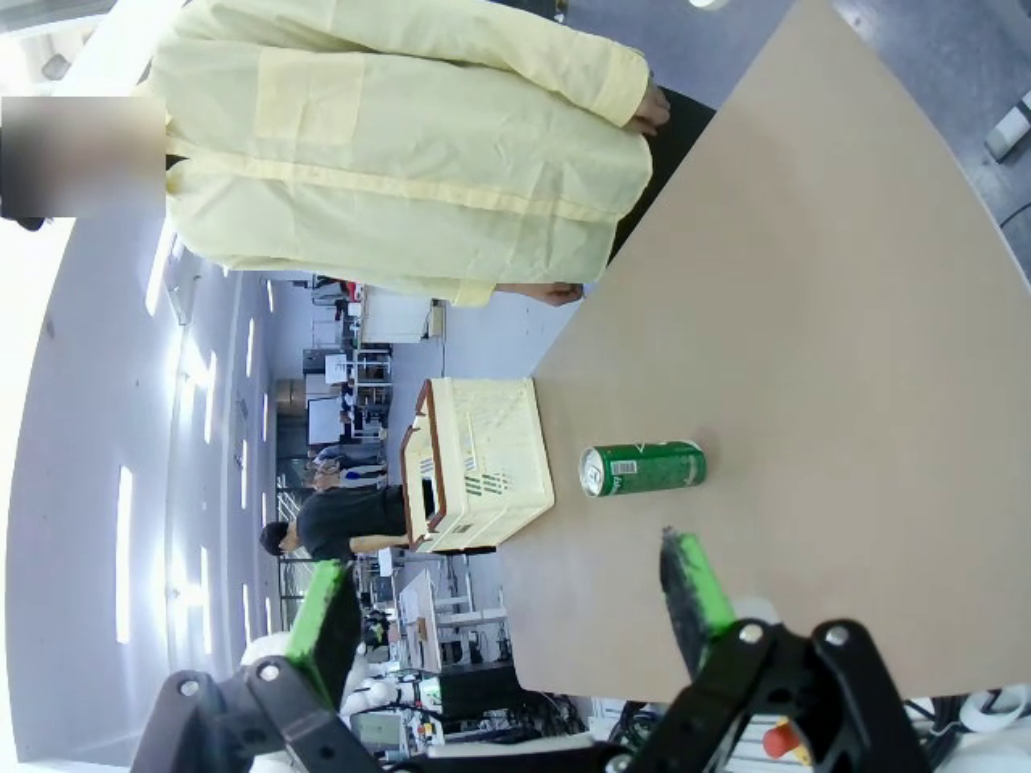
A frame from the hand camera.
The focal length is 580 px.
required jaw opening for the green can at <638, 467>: 50 millimetres.
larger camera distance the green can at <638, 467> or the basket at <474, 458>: The basket.
